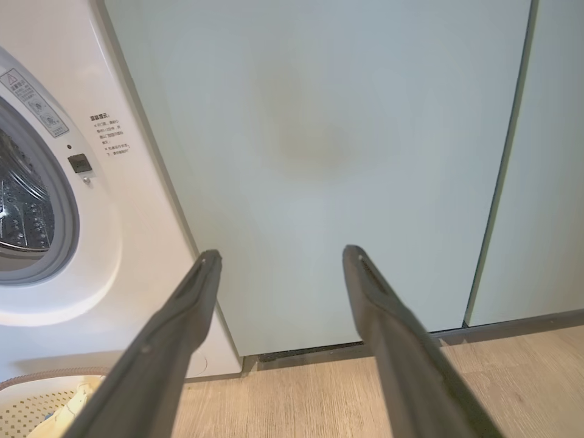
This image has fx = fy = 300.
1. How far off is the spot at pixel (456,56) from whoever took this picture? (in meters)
Approximately 0.31 m.
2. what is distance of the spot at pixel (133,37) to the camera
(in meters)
Around 0.28 m.
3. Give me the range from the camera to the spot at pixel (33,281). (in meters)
It's about 0.46 m away.
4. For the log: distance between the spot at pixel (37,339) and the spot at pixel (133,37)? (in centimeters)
They're about 54 cm apart.
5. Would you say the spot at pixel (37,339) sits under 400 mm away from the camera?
Nope
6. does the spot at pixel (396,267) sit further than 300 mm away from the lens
Yep
